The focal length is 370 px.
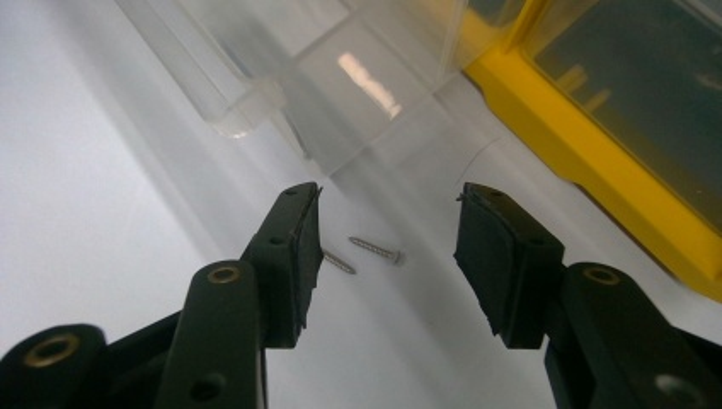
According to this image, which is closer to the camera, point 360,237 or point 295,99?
point 295,99

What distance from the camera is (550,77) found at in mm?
157

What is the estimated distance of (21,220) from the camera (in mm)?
178

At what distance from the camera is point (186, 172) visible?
182 mm

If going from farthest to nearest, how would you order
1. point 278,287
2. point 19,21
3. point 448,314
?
point 19,21 > point 448,314 > point 278,287

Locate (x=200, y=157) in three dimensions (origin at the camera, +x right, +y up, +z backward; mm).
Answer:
(-80, 23, -184)

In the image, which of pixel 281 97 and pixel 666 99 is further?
pixel 666 99

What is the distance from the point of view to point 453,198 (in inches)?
6.85

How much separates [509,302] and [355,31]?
6.8cm

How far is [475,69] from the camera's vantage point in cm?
17.1

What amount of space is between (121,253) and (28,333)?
0.051 meters

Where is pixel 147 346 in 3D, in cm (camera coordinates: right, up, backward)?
(-3.7, -2.5, -6.5)

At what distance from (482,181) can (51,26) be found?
24.9 centimetres

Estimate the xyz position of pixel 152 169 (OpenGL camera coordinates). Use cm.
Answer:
(-10.3, 1.7, -18.3)

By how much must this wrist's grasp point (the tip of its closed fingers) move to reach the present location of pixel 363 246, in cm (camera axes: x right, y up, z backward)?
(-0.7, -1.3, -5.6)

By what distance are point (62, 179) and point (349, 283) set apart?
0.153 m

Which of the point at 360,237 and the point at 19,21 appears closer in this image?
the point at 360,237

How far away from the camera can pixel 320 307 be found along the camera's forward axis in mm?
164

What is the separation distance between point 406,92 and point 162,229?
0.128m

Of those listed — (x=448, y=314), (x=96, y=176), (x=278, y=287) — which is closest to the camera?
(x=278, y=287)

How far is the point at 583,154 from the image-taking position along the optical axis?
153mm

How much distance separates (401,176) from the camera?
0.177m

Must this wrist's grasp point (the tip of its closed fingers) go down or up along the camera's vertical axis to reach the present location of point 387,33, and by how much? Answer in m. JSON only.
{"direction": "up", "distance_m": 0.051}

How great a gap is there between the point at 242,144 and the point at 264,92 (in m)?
0.111

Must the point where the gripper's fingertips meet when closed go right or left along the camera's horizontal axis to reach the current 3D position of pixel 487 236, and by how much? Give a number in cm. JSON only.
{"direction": "right", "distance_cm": 2.0}

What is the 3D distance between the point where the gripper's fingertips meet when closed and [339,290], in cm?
6.5

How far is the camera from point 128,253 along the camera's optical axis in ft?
0.567
